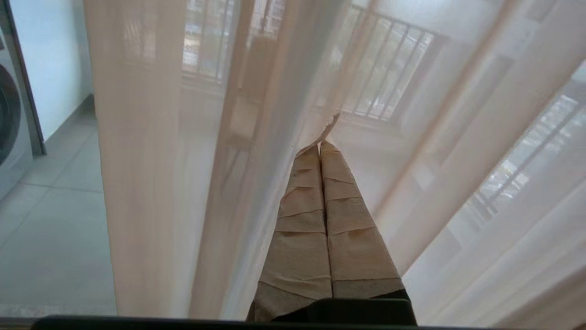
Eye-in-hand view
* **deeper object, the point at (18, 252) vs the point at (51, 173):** the point at (51, 173)
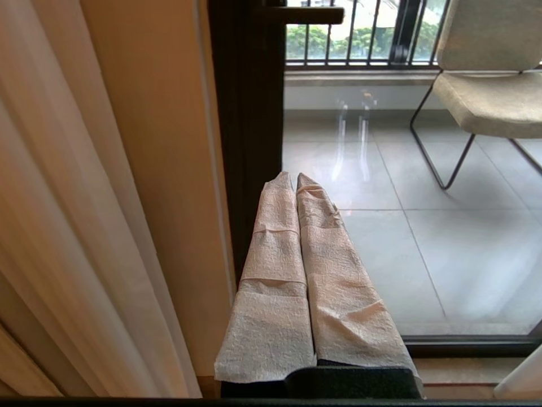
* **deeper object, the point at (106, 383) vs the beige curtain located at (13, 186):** the point at (106, 383)
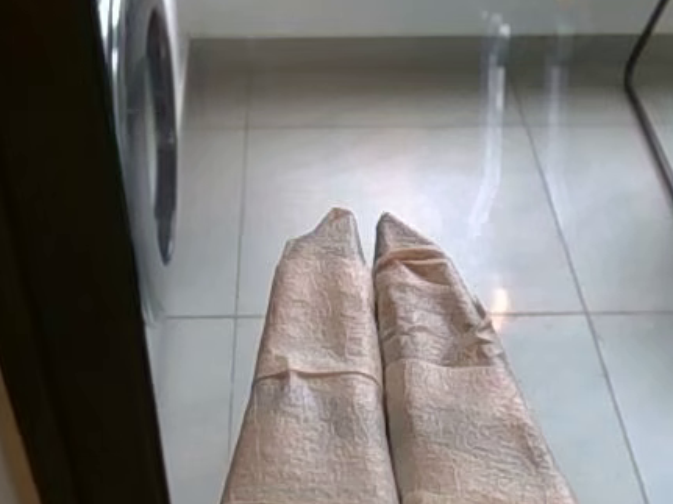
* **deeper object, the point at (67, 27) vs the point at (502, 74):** the point at (502, 74)
